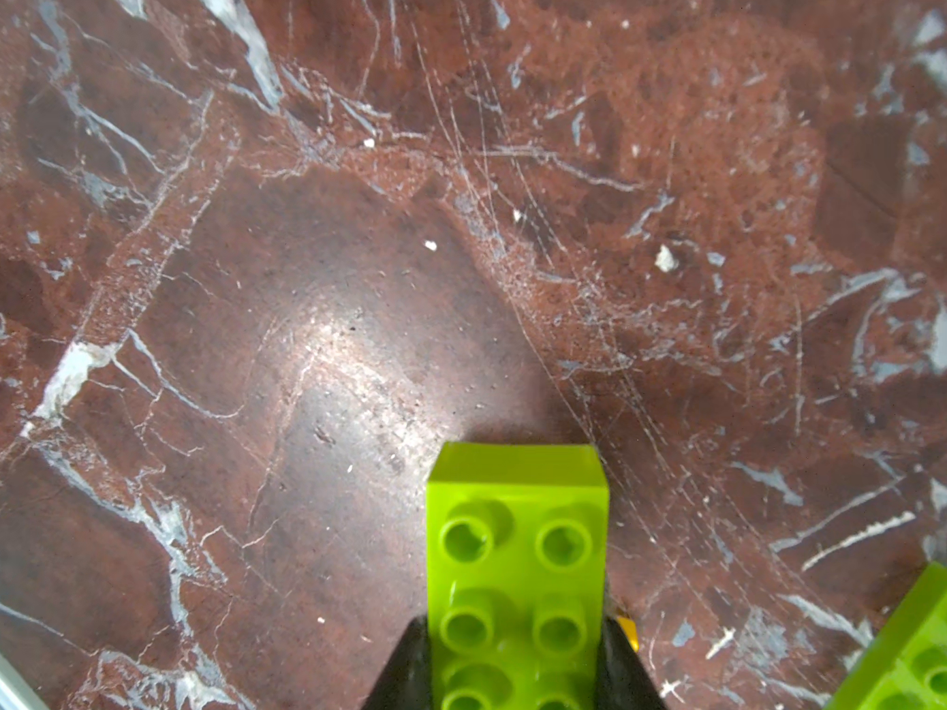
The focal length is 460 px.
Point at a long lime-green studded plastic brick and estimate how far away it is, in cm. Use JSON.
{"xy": [513, 500], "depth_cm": 7.8}
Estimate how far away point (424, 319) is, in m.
0.14
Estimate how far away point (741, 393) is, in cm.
12.7
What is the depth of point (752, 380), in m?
0.13
